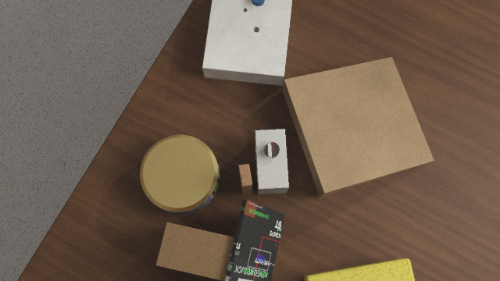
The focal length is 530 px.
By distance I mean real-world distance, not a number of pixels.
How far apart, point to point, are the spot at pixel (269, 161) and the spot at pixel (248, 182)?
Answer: 43 mm
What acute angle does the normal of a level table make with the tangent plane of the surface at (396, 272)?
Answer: 90 deg
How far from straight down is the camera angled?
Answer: 13 deg
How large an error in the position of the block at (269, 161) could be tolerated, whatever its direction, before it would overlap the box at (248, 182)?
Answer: 6 mm
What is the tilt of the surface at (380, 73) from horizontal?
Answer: 16 deg
